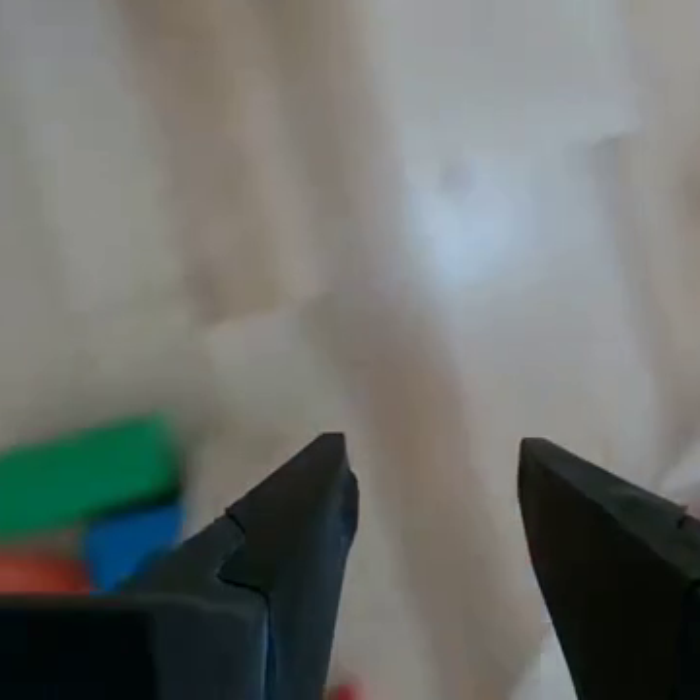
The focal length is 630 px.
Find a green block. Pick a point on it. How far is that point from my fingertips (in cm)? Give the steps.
Where the fingertips would meet: pixel (440, 464), depth ≈ 10.9 cm
Green block: pixel (43, 485), depth ≈ 19.9 cm
Ahead = object depth - fingertip depth = 19.9 - 10.9 = 9.0 cm
Right of the fingertips ≈ -11.7 cm
Down from the fingertips ≈ 2.2 cm
Straight-line distance = sqrt(ahead^2 + right^2 + down^2) = sqrt(9.0^2 + (-11.7)^2 + 2.2^2) = 14.9 cm
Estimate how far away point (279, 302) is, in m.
0.227
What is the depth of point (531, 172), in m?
0.229
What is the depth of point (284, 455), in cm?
22.8
